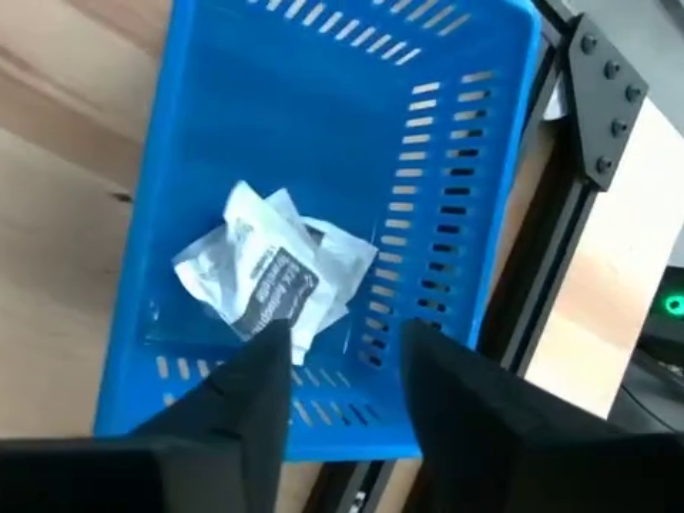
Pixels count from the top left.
Please tell me whether point 258,349 or point 426,292 is farther from the camera. Answer: Point 426,292.
What's the depth to point 210,425? No need to be exact. Answer: 6 centimeters.
Based on this photo, what's the distance between point 240,324 and point 258,348? No need to be exact. Answer: 7 centimeters.
How far would I have to move to get from point 210,425 to point 426,292 in a straight line? No need to be exact. Answer: 12 centimeters.
Is the distance from the camera to point 258,348 smaller than the distance from the camera to point 93,299? Answer: Yes.
